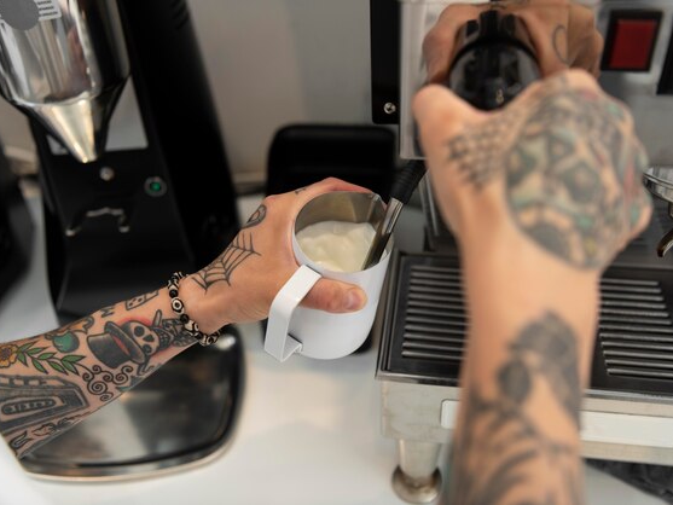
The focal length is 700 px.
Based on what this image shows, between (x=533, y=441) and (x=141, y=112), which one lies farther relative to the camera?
(x=141, y=112)

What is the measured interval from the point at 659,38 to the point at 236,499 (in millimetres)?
550

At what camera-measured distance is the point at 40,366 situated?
2.03 ft

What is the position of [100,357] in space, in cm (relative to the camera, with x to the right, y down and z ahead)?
(-21, 9, 62)

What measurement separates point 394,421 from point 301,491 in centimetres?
16

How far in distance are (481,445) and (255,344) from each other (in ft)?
1.70

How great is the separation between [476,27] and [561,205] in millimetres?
154

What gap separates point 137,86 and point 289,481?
1.37 ft

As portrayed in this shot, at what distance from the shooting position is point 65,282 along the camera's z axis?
80cm

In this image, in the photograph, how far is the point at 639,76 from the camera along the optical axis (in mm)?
432

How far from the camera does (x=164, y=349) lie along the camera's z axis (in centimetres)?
62

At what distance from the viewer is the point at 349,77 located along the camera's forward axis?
0.90 meters

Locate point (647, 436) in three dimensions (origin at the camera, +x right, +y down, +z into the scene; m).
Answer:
(0.25, 0.15, 0.56)

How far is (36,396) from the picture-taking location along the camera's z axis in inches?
24.4

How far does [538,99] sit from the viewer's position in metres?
0.35

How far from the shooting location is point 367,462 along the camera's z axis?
0.71 m

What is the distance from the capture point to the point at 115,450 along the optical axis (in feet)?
2.38

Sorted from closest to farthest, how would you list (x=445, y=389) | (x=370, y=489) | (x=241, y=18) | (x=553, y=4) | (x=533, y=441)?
(x=533, y=441) < (x=553, y=4) < (x=445, y=389) < (x=370, y=489) < (x=241, y=18)

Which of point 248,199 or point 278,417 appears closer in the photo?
point 278,417

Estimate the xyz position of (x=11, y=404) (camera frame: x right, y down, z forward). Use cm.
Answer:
(-29, 13, 62)

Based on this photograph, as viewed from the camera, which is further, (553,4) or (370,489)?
(370,489)

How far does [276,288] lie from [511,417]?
255mm

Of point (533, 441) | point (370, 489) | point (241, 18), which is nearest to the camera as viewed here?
point (533, 441)
